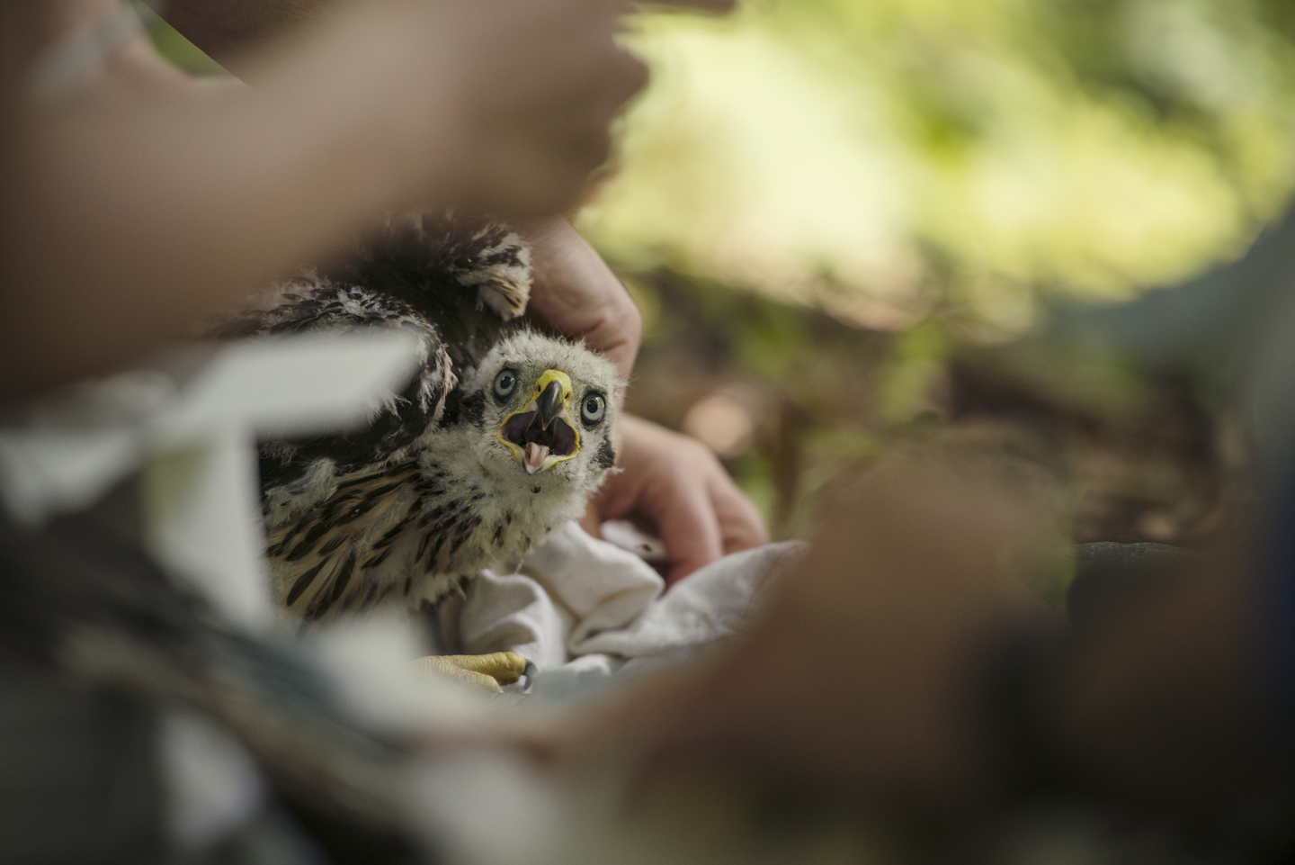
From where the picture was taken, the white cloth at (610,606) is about 0.57 m away.
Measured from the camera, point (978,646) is 0.32 m away.
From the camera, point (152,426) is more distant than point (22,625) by 0.06 m.
